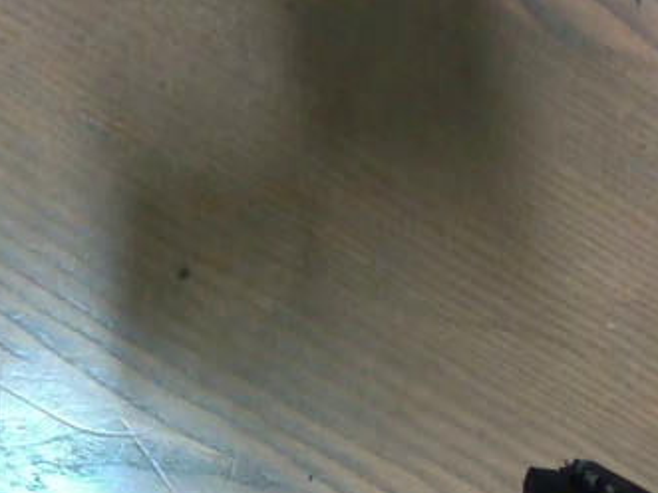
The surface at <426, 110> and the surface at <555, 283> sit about 2.9 inches from each other.
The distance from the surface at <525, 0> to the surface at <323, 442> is 6.5 inches.
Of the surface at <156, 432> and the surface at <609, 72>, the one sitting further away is the surface at <609, 72>.
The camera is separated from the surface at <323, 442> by 8.3 inches.
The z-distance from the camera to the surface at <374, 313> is 8.5 inches.
